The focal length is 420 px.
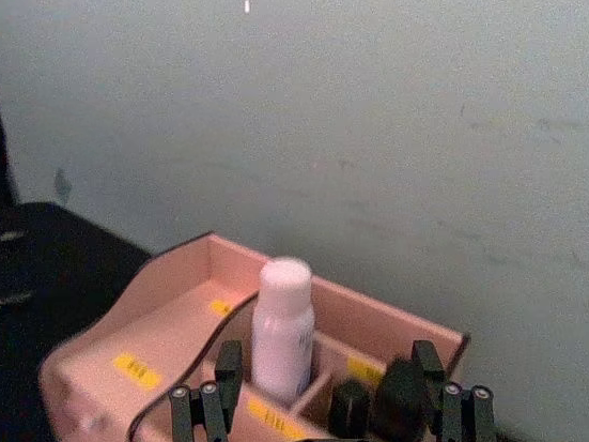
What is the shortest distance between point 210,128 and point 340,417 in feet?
1.218

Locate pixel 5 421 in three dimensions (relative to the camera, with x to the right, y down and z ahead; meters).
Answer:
(-0.263, 0.182, 0.389)

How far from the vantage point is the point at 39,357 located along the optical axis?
0.464m

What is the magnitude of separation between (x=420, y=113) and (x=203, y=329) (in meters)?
0.274

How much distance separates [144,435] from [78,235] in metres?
0.538

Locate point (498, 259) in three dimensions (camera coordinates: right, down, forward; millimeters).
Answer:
(178, 33, 359)

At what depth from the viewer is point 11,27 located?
0.739 meters

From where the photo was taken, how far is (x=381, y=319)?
1.128 ft

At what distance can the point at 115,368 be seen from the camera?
34.1 cm

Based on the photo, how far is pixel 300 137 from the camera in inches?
17.49

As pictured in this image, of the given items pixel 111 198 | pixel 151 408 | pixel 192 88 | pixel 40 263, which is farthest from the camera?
pixel 111 198

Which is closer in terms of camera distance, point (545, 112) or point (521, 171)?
point (545, 112)

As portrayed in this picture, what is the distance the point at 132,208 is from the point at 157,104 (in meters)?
0.199

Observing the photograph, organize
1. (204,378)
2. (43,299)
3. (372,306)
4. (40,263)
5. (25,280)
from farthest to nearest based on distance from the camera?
(40,263), (25,280), (43,299), (372,306), (204,378)

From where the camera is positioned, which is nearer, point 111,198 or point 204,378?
point 204,378

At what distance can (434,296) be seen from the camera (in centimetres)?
40.8

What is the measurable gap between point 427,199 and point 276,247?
0.205 m

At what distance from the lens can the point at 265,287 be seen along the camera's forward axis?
277 mm

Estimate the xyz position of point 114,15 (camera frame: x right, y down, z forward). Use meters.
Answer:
(-0.239, -0.273, 0.563)

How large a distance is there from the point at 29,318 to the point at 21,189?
53.5 cm

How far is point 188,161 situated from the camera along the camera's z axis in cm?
56.7

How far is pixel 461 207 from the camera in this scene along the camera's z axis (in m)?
0.364

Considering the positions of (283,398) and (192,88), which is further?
(192,88)
